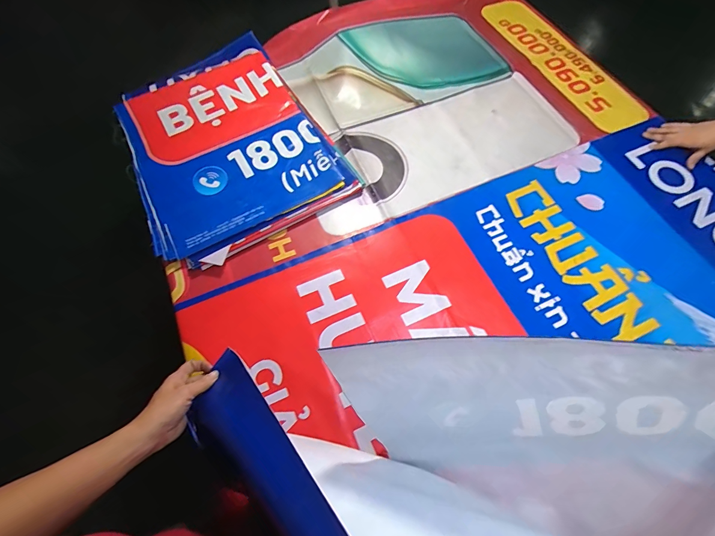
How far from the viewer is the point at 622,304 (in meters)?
0.647

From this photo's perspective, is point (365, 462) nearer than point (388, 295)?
Yes

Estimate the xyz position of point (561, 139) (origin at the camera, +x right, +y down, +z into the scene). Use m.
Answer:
(0.505, -0.319, 0.843)

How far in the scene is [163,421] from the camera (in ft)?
1.373

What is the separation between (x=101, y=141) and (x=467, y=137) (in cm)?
86.7

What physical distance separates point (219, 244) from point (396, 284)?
0.367 metres

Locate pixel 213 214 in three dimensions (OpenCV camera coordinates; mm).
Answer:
(-319, -119, 755)

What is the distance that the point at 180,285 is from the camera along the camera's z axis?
0.669m

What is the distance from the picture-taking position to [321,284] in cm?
66.9

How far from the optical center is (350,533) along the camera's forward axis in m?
0.338

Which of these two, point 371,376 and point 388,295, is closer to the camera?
point 371,376

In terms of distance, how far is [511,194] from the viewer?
767mm

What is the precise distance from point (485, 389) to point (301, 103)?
837mm

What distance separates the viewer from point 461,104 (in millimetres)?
910

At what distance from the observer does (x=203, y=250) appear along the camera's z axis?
68.5 cm

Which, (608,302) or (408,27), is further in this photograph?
(408,27)

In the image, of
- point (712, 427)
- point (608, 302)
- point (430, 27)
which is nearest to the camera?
point (712, 427)

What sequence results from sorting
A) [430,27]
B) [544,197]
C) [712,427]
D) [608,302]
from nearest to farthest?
[712,427] → [608,302] → [544,197] → [430,27]

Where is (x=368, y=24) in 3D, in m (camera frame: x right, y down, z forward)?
(0.033, -0.719, 1.006)

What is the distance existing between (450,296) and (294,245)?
33.4 cm

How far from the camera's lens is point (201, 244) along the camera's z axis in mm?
691

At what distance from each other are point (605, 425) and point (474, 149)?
2.121ft

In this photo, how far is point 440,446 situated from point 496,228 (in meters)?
0.457
